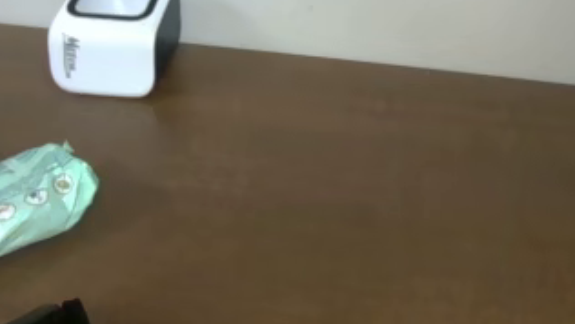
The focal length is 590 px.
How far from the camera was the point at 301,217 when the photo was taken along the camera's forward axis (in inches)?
15.79

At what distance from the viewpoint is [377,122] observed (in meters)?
0.515

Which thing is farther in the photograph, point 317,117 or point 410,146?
point 317,117

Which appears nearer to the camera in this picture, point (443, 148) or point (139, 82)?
point (443, 148)

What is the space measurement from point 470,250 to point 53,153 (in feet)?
0.885

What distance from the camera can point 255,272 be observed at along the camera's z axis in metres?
0.357

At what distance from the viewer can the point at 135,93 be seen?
0.536 meters

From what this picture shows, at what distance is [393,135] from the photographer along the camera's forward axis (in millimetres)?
497

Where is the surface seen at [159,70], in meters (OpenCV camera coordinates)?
(-0.113, -0.083, 0.544)

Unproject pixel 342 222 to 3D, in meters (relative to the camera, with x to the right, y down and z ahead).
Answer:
(0.038, 0.040, 0.396)

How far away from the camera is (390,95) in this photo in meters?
0.558

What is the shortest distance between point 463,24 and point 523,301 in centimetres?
34.0

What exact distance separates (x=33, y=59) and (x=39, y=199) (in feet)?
0.958

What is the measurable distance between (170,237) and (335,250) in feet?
0.339

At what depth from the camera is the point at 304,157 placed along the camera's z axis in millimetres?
464

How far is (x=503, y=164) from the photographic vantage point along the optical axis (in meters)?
0.461

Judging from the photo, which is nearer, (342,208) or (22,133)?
(342,208)

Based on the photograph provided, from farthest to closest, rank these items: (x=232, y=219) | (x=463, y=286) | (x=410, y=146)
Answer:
1. (x=410, y=146)
2. (x=232, y=219)
3. (x=463, y=286)

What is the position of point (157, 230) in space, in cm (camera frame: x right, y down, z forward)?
(-8.0, 4.2, 39.0)

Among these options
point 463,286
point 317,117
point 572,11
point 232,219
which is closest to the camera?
point 463,286

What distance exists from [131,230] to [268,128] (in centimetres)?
15.5

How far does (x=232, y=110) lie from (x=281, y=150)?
7.9cm

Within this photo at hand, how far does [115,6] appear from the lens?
53.9 centimetres
